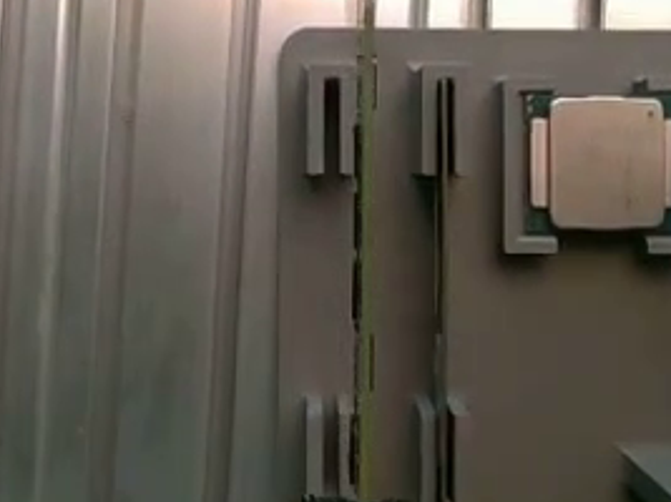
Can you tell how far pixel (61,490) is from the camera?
Approx. 34.5 centimeters

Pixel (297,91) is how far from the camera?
Approx. 33.3 centimeters

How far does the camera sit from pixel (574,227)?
Approx. 32.5 centimeters

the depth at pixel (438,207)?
Approx. 32.0 centimeters

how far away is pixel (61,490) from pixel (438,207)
Approx. 16.1 centimeters

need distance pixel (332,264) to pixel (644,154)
Approx. 10.9 centimeters

